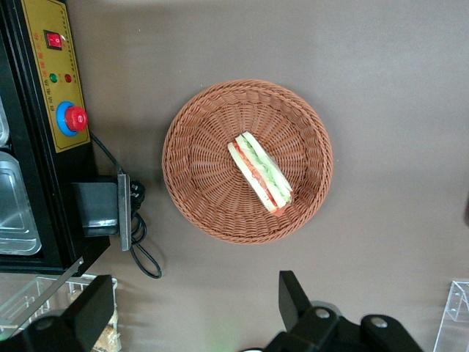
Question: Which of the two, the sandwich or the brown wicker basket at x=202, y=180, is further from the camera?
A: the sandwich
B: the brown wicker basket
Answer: B

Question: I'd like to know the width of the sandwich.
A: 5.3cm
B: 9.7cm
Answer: A

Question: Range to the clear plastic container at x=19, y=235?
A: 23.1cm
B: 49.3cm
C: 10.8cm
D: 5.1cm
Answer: B

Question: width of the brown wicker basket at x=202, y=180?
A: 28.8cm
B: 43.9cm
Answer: A

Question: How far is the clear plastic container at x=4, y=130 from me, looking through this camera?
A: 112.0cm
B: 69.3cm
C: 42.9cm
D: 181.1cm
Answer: C

